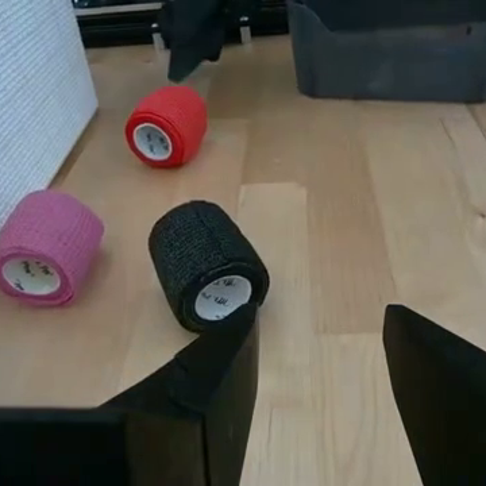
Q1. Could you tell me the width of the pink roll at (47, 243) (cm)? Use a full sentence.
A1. Width-wise, the pink roll at (47, 243) comes in at 5.3 cm.

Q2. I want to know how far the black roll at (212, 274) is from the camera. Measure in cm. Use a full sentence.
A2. The z-distance from the camera to the black roll at (212, 274) is 21.3 cm.

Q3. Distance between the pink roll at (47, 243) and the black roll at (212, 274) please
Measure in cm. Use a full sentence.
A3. A string stretched from the pink roll at (47, 243) to the black roll at (212, 274) would measure 10.0 cm.

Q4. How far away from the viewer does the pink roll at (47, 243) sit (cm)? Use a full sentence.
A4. The camera sees the pink roll at (47, 243) at a depth of 23.9 cm.

